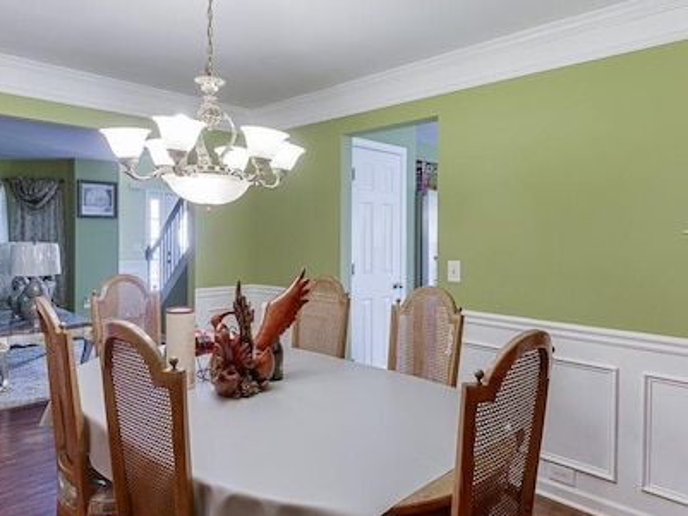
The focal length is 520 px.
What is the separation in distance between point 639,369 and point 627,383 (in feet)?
0.29

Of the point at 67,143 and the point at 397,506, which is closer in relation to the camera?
the point at 397,506

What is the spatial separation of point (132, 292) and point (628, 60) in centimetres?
284

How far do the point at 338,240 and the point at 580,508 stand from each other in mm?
2217

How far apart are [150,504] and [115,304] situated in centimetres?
166

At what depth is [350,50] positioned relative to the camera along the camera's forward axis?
9.94 ft

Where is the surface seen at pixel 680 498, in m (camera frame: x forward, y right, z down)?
(2.39, 1.49, 1.06)

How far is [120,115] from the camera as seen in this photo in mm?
3705

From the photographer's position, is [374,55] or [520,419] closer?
[520,419]

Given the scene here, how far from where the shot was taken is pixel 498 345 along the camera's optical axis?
9.89 ft

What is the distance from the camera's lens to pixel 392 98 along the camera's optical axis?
348cm

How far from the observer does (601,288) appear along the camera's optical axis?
8.61 ft

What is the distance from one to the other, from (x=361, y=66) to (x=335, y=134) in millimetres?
672

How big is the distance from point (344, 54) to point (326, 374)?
191 centimetres

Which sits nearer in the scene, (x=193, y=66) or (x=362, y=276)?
(x=193, y=66)

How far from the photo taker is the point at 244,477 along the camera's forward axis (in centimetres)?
131

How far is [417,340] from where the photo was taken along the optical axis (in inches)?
99.6

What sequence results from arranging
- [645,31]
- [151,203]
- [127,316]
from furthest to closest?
[151,203], [127,316], [645,31]

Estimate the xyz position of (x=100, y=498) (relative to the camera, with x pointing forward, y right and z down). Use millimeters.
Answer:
(1767, -826, 811)

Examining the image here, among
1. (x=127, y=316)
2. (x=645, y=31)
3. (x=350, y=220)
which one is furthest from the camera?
(x=350, y=220)

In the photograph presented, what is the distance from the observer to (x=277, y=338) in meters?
2.02

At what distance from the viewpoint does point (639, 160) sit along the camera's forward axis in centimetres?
249

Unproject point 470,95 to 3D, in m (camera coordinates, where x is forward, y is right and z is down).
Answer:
(3.09, 0.75, -0.97)
